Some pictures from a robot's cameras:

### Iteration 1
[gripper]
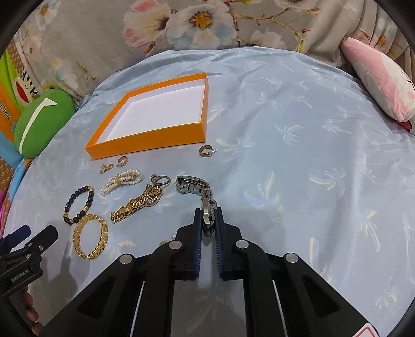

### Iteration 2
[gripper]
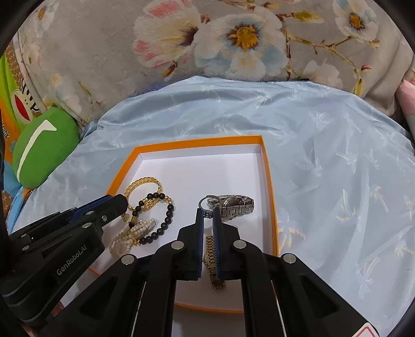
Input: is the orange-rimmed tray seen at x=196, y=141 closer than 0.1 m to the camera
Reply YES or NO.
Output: NO
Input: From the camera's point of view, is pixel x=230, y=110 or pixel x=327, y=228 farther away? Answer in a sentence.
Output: Comparing pixel x=230, y=110 and pixel x=327, y=228, the more distant object is pixel x=230, y=110.
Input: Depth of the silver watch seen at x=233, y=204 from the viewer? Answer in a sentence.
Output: The silver watch seen at x=233, y=204 lies at roughly 0.160 m from the camera.
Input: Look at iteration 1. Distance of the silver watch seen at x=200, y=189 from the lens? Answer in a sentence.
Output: The z-distance from the camera to the silver watch seen at x=200, y=189 is 0.157 m.
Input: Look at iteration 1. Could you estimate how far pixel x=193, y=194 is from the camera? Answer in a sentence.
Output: The depth of pixel x=193, y=194 is 0.161 m.
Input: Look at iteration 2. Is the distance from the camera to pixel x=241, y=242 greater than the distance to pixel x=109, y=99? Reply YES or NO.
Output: NO
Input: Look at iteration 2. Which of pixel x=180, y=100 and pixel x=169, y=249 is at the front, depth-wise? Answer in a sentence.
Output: Depth-wise, of pixel x=180, y=100 and pixel x=169, y=249, the nearer is pixel x=169, y=249.
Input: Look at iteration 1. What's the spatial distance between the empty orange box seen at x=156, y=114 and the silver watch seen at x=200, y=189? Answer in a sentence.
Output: The empty orange box seen at x=156, y=114 and the silver watch seen at x=200, y=189 are 0.201 m apart.
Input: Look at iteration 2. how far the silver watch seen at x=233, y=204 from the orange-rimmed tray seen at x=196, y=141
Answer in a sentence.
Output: The silver watch seen at x=233, y=204 and the orange-rimmed tray seen at x=196, y=141 are 0.114 m apart.
